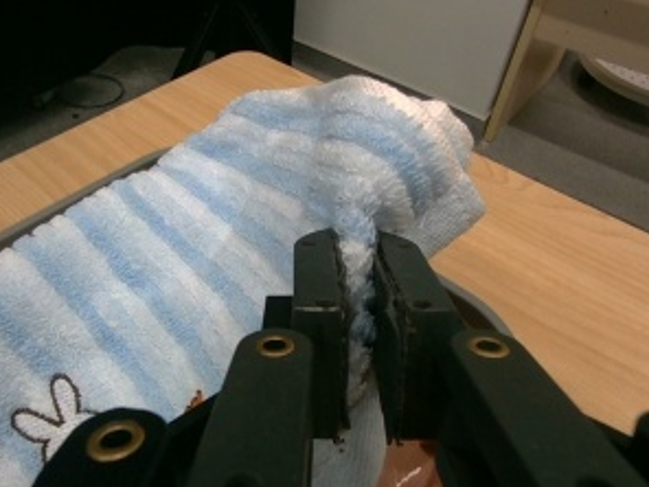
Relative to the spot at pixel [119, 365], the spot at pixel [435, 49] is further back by 1195 mm.
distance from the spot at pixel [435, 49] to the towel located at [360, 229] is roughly 1349 mm
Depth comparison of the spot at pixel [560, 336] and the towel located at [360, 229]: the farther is the spot at pixel [560, 336].
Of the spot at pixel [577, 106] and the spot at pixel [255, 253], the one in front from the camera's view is the spot at pixel [255, 253].
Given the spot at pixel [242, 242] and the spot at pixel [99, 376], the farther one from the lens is the spot at pixel [242, 242].
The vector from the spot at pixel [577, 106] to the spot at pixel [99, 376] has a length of 1790 mm.
